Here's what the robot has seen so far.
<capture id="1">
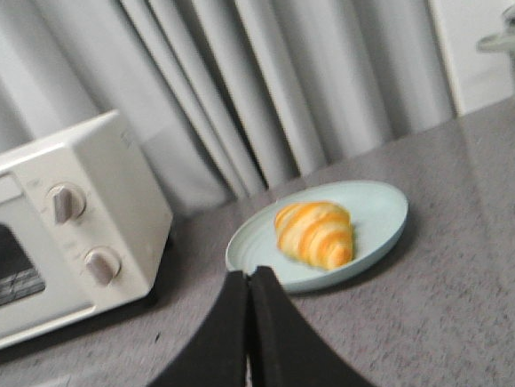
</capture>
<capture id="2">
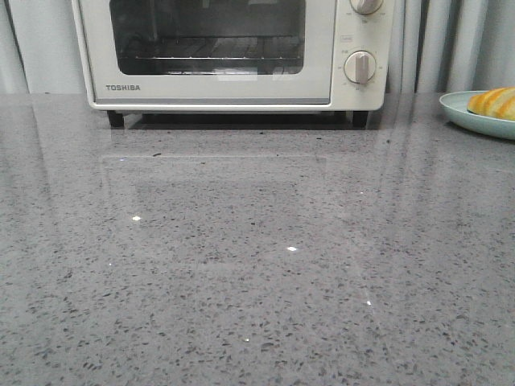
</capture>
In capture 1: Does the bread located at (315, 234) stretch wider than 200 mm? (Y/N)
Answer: N
